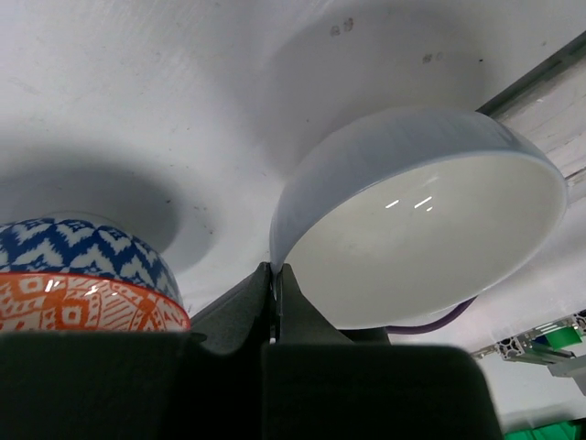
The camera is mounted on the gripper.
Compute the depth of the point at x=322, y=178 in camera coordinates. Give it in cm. Looks like 12.1 cm.
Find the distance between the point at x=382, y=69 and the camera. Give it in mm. Approximately 145 mm.
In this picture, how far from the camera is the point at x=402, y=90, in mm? The point at x=402, y=90 sits about 155 mm away.
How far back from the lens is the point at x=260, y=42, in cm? 12.8 cm.
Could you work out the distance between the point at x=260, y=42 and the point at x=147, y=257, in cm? About 10.5 cm apart.
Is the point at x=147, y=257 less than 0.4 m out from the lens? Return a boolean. true
